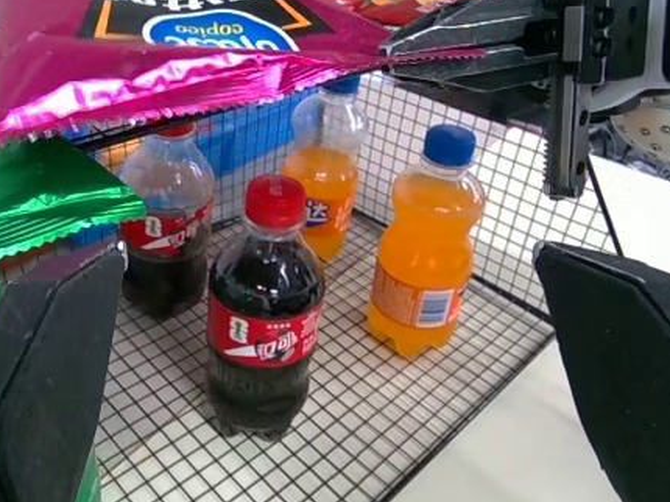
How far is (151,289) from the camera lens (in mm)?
402

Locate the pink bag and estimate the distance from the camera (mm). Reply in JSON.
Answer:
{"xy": [158, 21], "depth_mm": 181}

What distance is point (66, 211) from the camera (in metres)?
0.15

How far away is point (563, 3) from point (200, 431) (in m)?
0.29

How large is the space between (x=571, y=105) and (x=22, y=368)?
0.641 feet

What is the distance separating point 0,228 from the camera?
0.14 m

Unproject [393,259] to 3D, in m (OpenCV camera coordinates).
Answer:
(0.037, 0.005, 0.396)

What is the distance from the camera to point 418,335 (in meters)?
0.42

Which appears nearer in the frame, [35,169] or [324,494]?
[35,169]

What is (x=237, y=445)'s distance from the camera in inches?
13.97

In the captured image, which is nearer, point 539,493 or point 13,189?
point 13,189

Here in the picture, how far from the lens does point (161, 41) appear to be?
170 millimetres

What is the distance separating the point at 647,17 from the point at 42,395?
22.4 centimetres

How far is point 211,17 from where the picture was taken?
19.1 centimetres

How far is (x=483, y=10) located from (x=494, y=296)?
33.1 centimetres

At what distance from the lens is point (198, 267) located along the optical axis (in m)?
0.41

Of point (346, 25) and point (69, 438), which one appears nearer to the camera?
point (69, 438)

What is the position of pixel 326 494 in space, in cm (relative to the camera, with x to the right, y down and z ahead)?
(-0.5, 13.2, 33.8)
